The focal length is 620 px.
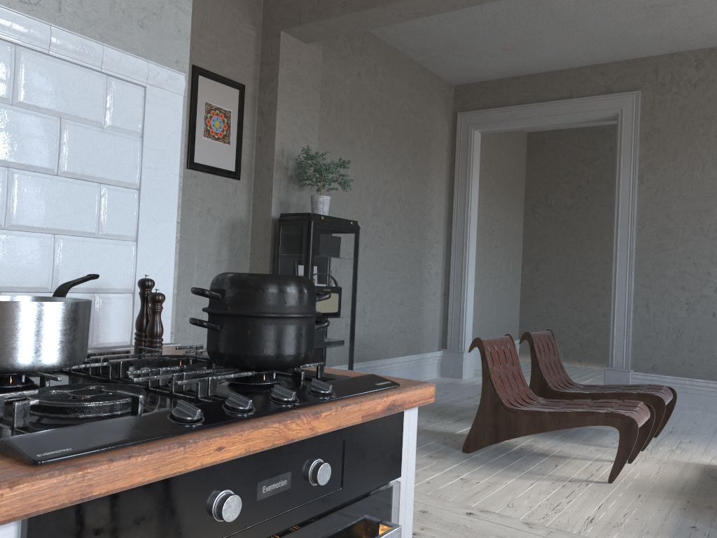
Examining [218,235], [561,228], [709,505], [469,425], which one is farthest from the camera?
[561,228]

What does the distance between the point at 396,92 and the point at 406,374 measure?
2.81 metres

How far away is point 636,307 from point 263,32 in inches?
162

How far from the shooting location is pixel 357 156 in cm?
555

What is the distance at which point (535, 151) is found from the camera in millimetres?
8945

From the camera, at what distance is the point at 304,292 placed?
961 mm

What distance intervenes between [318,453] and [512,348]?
134 inches

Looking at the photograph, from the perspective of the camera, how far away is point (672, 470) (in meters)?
3.65

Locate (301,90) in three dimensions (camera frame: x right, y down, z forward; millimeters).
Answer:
(-622, -1321, 4598)

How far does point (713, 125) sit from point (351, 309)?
3749mm

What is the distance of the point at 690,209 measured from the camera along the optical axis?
5.68 m

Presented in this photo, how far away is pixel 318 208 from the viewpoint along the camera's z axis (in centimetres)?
433

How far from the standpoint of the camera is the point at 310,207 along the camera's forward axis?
15.5ft

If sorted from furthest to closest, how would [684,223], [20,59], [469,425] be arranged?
[684,223]
[469,425]
[20,59]

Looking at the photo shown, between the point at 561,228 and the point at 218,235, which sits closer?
the point at 218,235

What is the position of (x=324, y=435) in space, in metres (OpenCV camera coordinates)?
(-0.09, 0.23, 0.87)

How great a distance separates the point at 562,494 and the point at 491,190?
17.7 ft

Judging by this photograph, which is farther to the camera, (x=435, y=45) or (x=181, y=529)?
(x=435, y=45)

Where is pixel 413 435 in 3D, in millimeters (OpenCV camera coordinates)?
(50, 297, 1106)

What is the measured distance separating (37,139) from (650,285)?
5616mm

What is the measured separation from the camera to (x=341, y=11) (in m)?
4.11

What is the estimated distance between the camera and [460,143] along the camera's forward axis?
6.96 meters

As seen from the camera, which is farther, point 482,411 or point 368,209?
point 368,209
